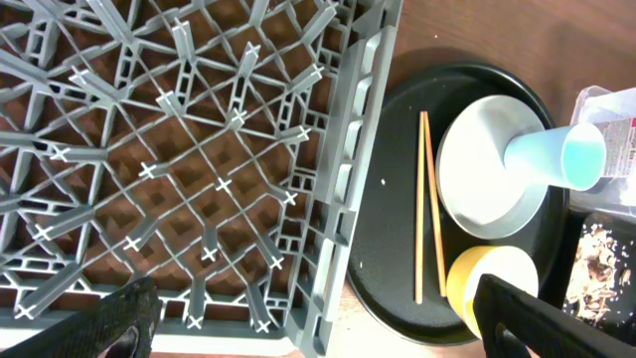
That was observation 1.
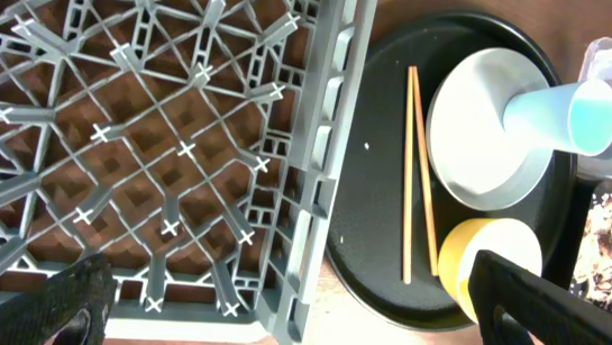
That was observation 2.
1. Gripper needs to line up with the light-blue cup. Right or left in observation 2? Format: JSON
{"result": "right"}
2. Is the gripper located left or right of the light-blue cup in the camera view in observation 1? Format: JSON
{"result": "left"}
